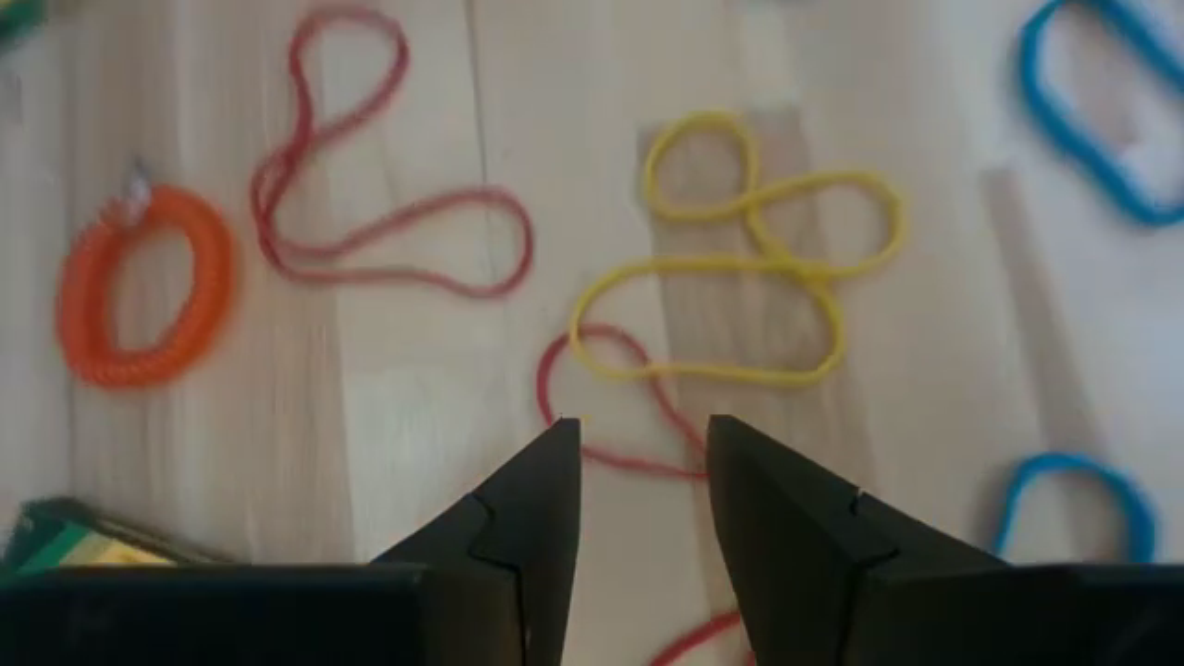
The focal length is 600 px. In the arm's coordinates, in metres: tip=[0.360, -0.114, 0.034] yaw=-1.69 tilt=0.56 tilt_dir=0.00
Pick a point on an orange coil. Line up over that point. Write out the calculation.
Orange coil: at (108, 367)
Where the gripper would land: (650, 450)
Gap right in the picture ~ -0.145 m
Gap up in the picture ~ 0.022 m
Picture right, in the arm's axes = (cos(yaw), sin(yaw)) = (cos(-1.69), sin(-1.69)) = (-0.119, -0.993)
Picture up, in the arm's axes = (-sin(yaw), cos(yaw)) = (0.993, -0.119)
Move = gap right * picture right + gap up * picture up = -0.145 * (-0.119, -0.993) + 0.022 * (0.993, -0.119) = (0.039, 0.141) m
Target = tip + move = (0.360, -0.114) + (0.039, 0.141) = (0.399, 0.027) m
Length of the move = sqrt(0.039**2 + 0.141**2) = 0.146 m
Already lined up (within 0.02 m)? 0.146 >= 0.02, so no
